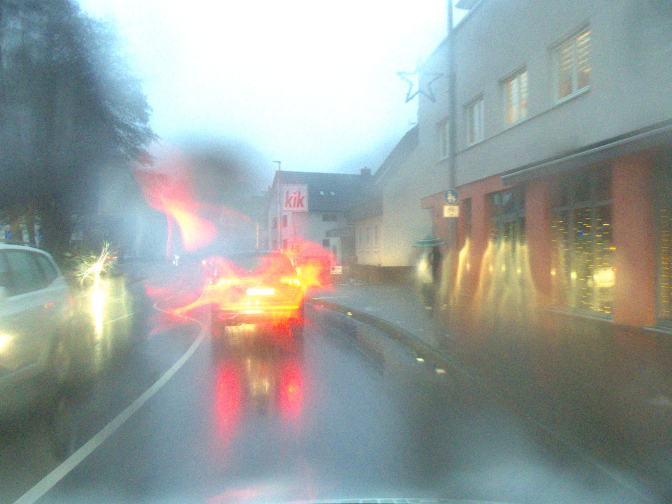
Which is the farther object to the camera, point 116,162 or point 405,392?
point 116,162

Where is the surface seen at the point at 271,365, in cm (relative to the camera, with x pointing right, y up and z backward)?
(-118, -199, -1252)

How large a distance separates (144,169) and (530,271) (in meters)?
29.1

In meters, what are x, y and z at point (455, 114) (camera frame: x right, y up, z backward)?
(3.81, 4.17, -21.42)

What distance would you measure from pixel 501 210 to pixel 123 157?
1080 inches

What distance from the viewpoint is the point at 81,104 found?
119 ft

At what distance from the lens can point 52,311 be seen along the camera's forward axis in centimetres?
764

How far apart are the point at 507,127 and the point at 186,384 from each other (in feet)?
41.1

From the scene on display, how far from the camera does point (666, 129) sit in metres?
10.4

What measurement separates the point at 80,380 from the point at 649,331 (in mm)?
9000

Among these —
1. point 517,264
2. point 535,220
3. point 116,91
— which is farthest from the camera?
point 116,91

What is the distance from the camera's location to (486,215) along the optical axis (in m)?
19.3

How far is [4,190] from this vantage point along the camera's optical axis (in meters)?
35.5

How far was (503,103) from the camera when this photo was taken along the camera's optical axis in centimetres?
1793

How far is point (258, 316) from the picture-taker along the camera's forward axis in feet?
40.9

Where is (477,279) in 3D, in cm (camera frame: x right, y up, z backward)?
(419, -77, -1993)

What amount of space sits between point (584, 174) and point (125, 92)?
3281 centimetres

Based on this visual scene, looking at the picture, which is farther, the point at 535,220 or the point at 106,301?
the point at 106,301

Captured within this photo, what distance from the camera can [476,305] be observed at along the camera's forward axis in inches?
780

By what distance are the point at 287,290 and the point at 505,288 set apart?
796 cm

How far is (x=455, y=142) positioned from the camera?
21.5 meters

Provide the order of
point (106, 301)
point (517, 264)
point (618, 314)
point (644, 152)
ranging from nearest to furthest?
point (644, 152) < point (618, 314) < point (517, 264) < point (106, 301)
